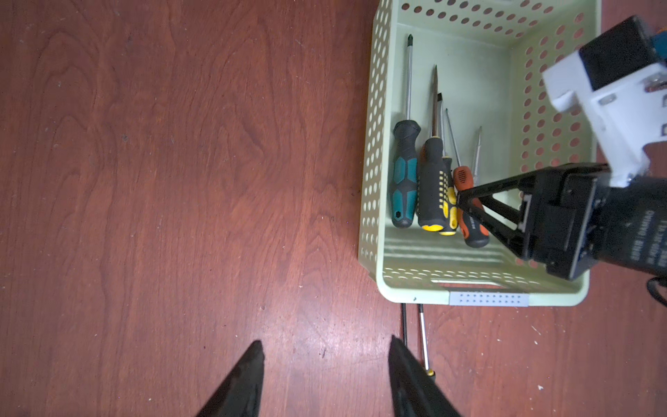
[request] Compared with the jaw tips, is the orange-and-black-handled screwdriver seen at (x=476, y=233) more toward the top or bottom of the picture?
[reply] Top.
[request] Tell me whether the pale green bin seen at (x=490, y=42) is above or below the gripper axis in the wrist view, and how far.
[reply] 133 millimetres up.
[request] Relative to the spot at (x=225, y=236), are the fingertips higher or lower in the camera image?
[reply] Lower.
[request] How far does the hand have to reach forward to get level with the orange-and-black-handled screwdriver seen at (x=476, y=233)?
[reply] 152 millimetres.
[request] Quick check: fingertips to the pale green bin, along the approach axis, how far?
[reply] 288 millimetres.
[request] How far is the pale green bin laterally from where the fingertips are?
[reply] 201 millimetres right.
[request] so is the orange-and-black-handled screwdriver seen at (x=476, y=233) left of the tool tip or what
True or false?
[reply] False.
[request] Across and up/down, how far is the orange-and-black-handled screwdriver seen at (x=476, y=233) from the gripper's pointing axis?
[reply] 158 millimetres right and 46 millimetres down.
